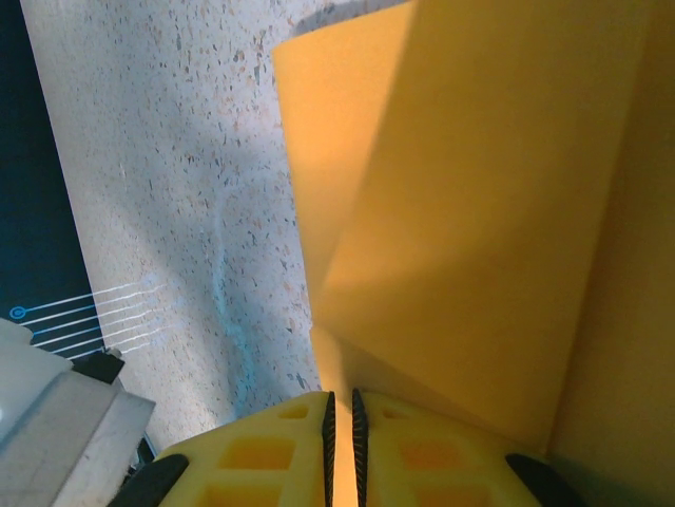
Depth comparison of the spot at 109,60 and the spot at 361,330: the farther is the spot at 109,60.
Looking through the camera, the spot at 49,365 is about 3.7 inches away.
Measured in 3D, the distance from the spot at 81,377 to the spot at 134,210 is 6.9 inches.
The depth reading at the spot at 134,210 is 9.8 inches.
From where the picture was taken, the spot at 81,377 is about 3.8 inches away.
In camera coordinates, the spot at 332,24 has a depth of 3.1 inches.
